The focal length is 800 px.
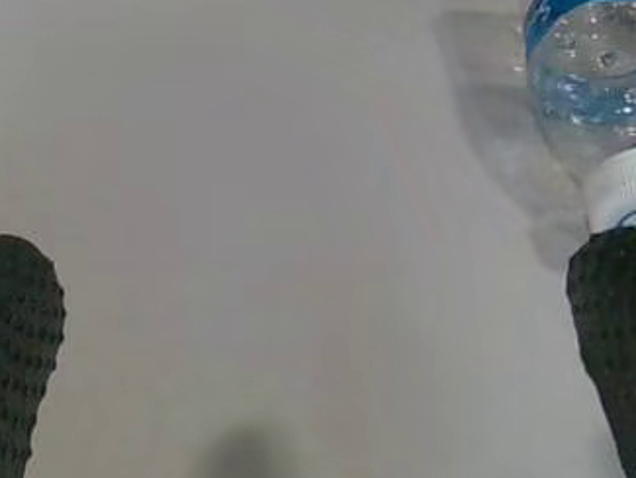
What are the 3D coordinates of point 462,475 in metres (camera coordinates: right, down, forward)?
(0.028, 0.046, 0.160)

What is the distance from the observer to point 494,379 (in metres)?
0.18

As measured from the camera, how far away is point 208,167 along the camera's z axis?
0.22 m

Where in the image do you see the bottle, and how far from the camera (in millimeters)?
[613,57], 232 millimeters

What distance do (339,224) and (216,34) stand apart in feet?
0.34

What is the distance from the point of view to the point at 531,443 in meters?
0.17

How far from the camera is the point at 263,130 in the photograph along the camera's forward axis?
23.7 cm

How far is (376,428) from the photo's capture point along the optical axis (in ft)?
0.54

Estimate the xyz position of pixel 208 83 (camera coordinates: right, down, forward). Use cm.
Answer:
(-3.6, -5.1, 25.3)

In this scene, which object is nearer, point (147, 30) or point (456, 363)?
point (456, 363)

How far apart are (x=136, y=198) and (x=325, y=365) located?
2.78 inches

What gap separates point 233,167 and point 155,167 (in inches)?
0.87

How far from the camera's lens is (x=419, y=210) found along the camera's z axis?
219mm

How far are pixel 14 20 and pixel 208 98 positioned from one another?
8.5 centimetres

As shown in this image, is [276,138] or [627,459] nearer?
[627,459]

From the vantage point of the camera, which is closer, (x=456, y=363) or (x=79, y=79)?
(x=456, y=363)

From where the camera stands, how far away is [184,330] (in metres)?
0.18

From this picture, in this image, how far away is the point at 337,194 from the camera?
0.22m
